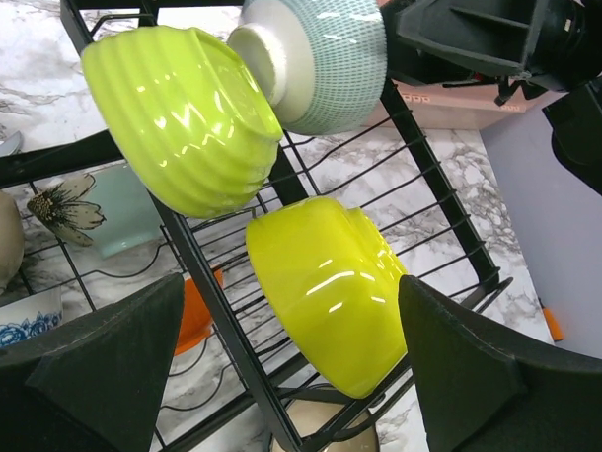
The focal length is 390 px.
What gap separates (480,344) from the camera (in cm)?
8.0

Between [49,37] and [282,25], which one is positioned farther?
[49,37]

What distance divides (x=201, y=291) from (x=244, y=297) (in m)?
0.25

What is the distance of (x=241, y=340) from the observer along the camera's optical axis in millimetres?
182

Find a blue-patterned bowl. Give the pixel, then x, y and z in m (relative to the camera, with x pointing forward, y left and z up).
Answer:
[19, 324], at (0.253, 0.185, -0.064)

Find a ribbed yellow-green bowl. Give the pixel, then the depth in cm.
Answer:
(177, 121), 16.8 cm

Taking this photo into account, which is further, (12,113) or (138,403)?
(12,113)

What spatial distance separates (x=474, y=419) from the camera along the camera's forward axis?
81mm

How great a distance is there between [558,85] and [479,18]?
0.13 metres

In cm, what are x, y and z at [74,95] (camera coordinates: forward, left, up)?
(43.6, 25.3, 14.6)

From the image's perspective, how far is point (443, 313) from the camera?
4.02 inches

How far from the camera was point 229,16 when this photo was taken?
0.59 m

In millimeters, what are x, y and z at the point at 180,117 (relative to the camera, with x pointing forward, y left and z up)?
(168, 52, 47)

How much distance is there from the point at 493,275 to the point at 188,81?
24.6cm

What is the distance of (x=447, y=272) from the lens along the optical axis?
0.62m

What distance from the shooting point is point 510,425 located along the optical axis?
2.63 inches

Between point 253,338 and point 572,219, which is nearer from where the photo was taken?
point 253,338

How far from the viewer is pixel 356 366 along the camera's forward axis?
0.565 ft

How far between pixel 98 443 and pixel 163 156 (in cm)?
11.4
